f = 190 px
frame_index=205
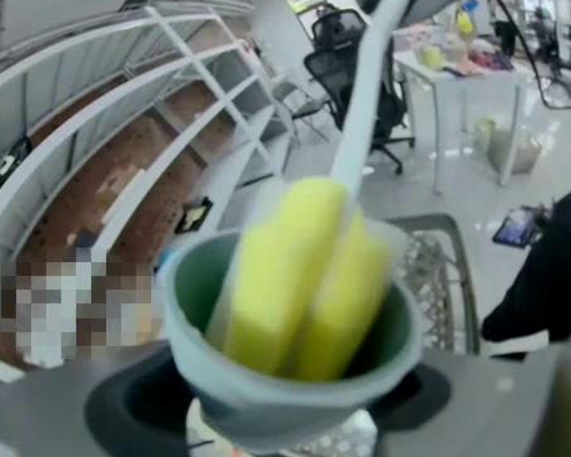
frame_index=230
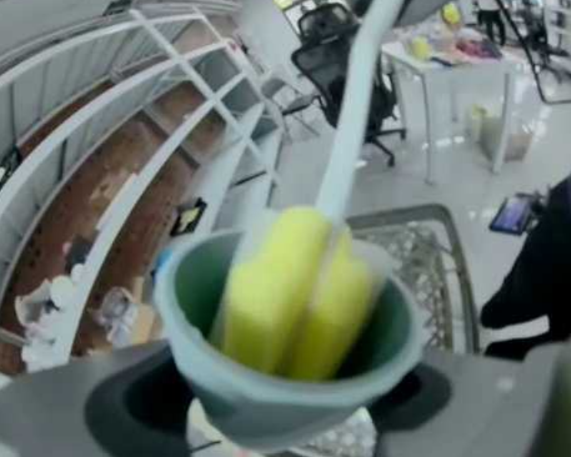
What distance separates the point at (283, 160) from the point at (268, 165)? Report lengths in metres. About 0.45 m.
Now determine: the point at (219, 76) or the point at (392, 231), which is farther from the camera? The point at (219, 76).
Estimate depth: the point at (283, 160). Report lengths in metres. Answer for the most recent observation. About 2.18 m.
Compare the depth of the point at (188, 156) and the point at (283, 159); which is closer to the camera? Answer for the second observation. The point at (188, 156).
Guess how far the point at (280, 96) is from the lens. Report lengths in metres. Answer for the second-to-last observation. About 1.96 m.
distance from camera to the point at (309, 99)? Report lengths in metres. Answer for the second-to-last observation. About 2.21 m.
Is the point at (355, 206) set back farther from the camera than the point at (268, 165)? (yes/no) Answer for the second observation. No.
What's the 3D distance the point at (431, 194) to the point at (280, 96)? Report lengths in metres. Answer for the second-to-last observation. About 1.86 m.
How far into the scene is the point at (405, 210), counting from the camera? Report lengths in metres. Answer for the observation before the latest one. About 1.09 m.
